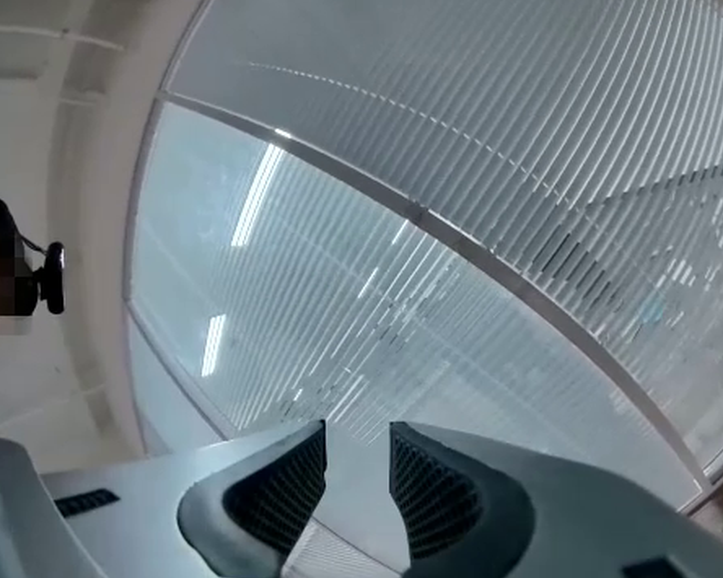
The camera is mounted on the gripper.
* **the surface at (x=372, y=323)–the slats at (x=513, y=127) distance:** 0.440 m
* **the slats at (x=513, y=127) z distance from camera:** 0.330 m
* **the surface at (x=433, y=179) depth:** 0.398 m
